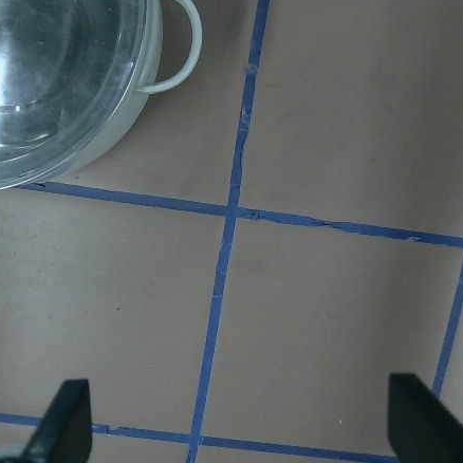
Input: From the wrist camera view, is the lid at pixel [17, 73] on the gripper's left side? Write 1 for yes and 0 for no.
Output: 1
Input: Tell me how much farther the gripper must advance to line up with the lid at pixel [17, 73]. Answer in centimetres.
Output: 22.6 cm
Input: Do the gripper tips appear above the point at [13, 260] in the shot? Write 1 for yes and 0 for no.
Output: 0
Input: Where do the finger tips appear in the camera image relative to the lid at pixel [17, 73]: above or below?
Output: below
